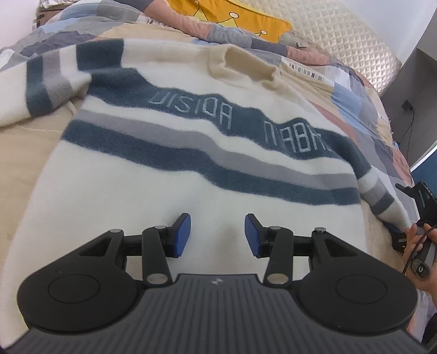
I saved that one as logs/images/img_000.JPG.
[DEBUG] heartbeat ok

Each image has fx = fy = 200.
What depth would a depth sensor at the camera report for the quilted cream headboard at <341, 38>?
About 88.6 centimetres

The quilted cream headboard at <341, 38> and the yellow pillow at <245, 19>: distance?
About 64.4 centimetres

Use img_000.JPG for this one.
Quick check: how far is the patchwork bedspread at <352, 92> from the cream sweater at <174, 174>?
About 88.5 centimetres

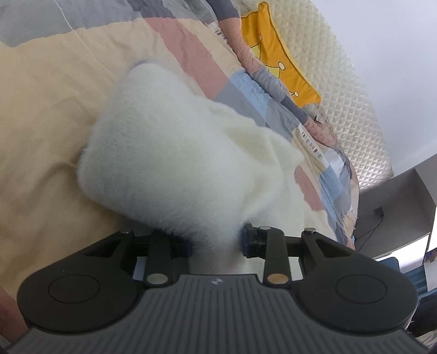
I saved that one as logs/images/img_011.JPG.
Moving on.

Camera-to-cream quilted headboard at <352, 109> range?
About 108.9 centimetres

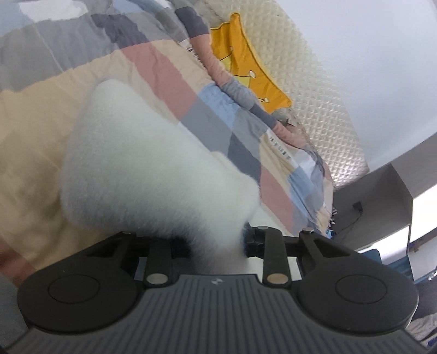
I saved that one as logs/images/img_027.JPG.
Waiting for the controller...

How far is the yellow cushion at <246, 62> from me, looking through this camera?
About 100.9 centimetres

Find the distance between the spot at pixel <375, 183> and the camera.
About 150.3 centimetres

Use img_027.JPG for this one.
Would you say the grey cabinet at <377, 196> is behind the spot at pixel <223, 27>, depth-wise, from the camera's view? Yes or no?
Yes

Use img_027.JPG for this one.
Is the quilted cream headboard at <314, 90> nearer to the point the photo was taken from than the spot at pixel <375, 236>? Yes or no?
Yes

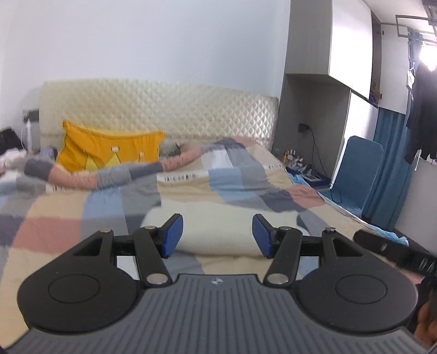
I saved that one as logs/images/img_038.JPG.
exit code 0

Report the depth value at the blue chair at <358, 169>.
About 137.8 centimetres

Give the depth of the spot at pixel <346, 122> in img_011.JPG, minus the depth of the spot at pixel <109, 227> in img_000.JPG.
100.4 centimetres

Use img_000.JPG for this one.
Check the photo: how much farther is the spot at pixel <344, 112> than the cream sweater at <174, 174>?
About 45.2 centimetres

